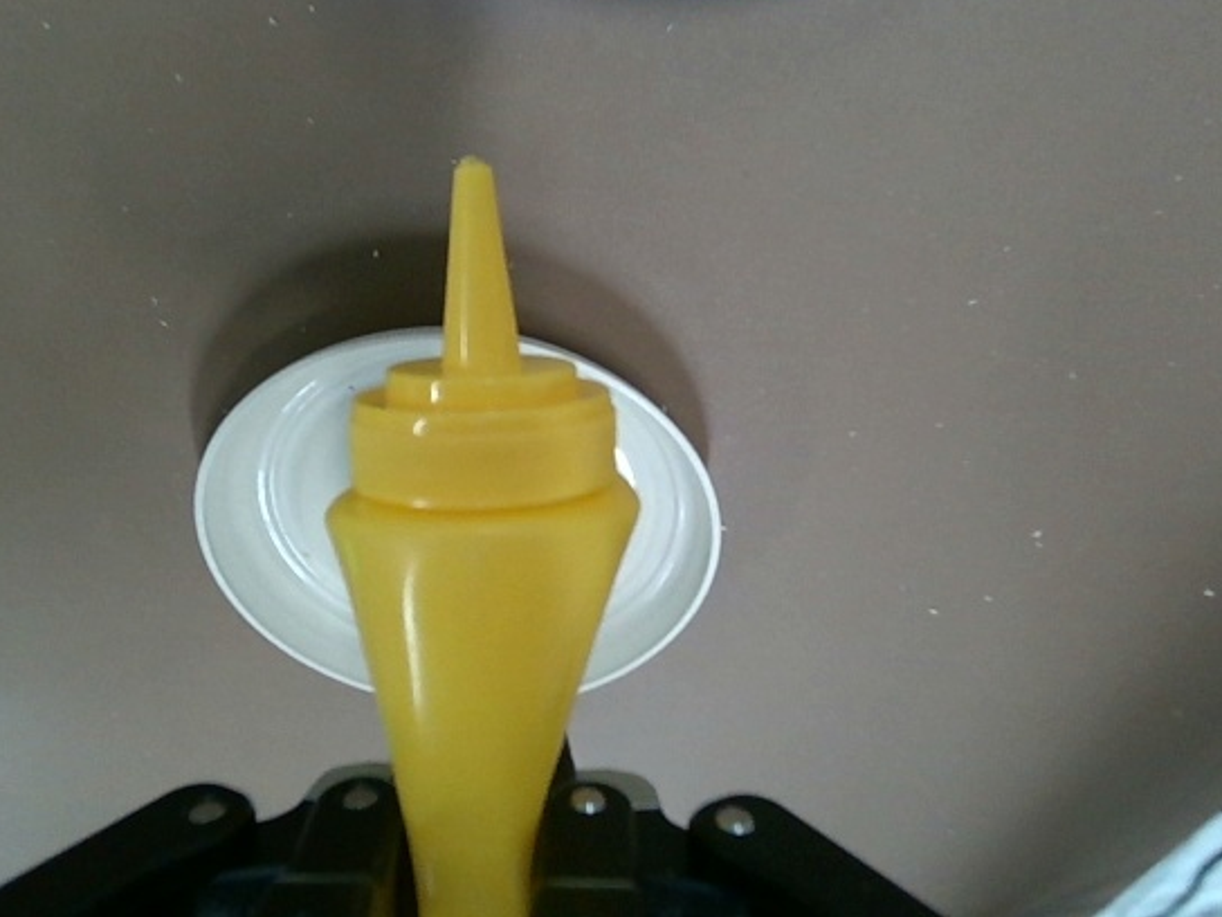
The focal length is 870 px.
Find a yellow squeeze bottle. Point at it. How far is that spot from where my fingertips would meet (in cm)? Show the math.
Where the fingertips would meet: at (505, 736), depth ≈ 16.4 cm
Yellow squeeze bottle: at (484, 518), depth ≈ 10.8 cm
Forward = object depth - fingertip depth = 10.8 - 16.4 = -5.6 cm
Right of the fingertips ≈ 0.1 cm
Down from the fingertips ≈ -4.8 cm
Straight-line distance = √(forward² + right² + down²) = √((-5.6)² + 0.1² + (-4.8)²) = 7.4 cm
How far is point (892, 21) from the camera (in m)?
0.25
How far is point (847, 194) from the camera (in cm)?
27.7
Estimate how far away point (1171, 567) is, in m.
0.38
